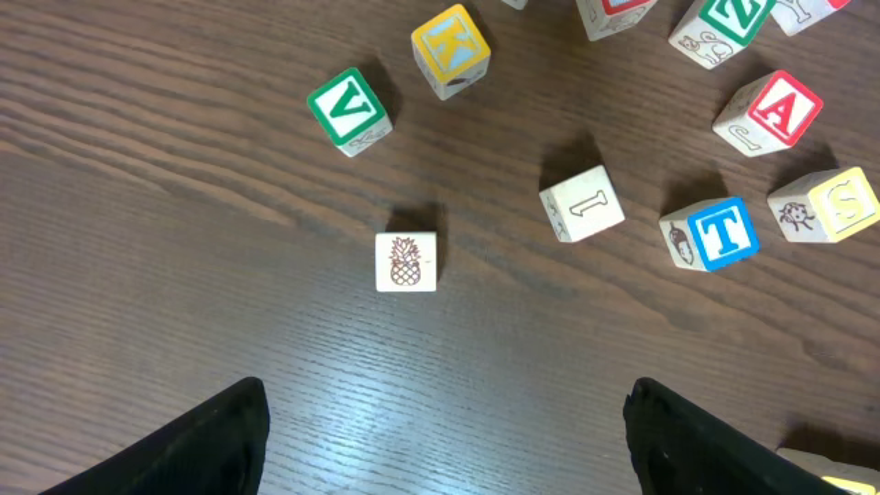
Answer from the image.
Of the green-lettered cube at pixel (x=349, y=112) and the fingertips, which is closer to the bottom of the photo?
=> The fingertips are nearer the bottom of the photo than the green-lettered cube at pixel (x=349, y=112).
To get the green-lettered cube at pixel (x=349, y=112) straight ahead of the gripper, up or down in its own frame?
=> To aim directly at the green-lettered cube at pixel (x=349, y=112), the end effector must shift, in its own frame, up.
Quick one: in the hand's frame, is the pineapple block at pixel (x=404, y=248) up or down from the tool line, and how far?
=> The TCP, moving up or down in the gripper frame to center on the pineapple block at pixel (x=404, y=248), needs to go 2.6 cm down.
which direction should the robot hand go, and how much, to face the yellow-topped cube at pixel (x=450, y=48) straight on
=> Move the gripper 0.4 cm to the right and 6.4 cm up.
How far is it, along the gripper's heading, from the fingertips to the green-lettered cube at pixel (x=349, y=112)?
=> 15.6 cm forward.
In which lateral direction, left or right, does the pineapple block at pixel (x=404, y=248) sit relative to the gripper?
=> Confirmed: left.
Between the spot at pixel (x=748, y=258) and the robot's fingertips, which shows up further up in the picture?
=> In the picture, the spot at pixel (x=748, y=258) appears further up.
